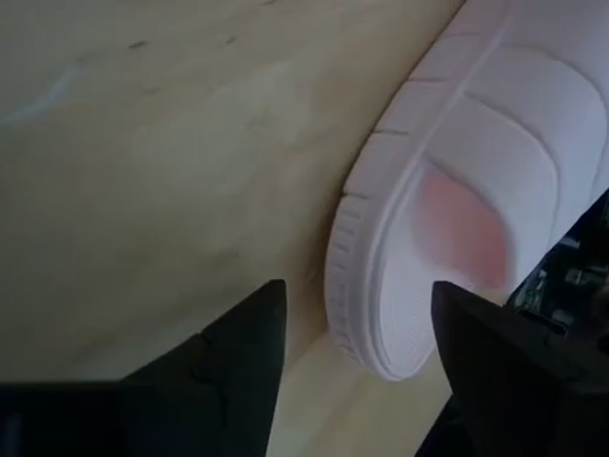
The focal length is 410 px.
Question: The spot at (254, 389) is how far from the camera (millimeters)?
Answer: I'd estimate 75 millimetres.

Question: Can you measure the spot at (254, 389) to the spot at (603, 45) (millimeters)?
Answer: It's about 185 millimetres.

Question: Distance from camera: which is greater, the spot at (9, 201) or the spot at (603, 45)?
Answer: The spot at (603, 45) is deeper.

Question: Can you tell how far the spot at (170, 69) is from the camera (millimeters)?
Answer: Roughly 105 millimetres.

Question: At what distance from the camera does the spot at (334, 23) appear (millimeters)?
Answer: Somewhere near 139 millimetres.

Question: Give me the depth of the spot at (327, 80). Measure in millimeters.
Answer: 145 millimetres or so.

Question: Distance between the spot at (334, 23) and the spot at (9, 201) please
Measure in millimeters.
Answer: It's about 109 millimetres.

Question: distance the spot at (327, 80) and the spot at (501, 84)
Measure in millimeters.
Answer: Roughly 71 millimetres.

